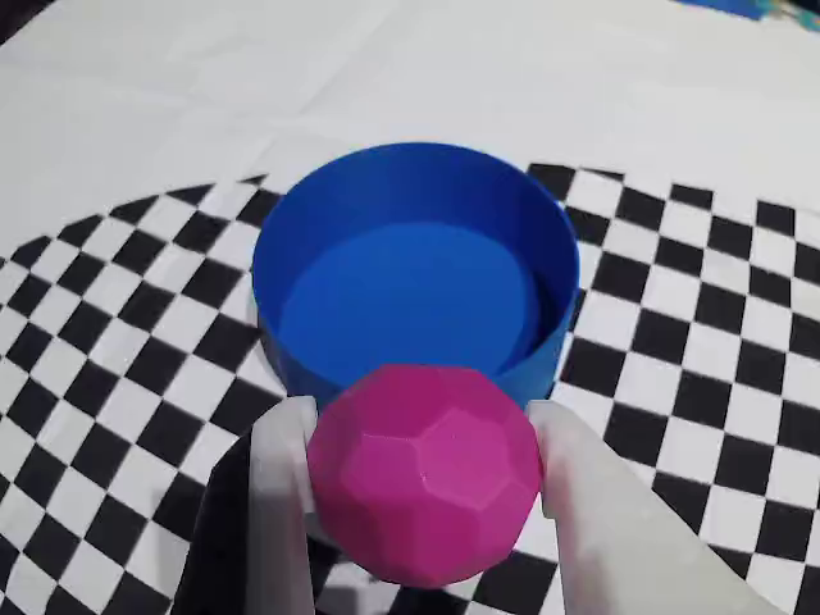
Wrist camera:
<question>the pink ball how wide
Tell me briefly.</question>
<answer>The width of the pink ball is 3.5 centimeters.</answer>
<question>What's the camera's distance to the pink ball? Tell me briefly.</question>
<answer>Seen from the camera, the pink ball lies at a depth of 9.5 centimeters.</answer>
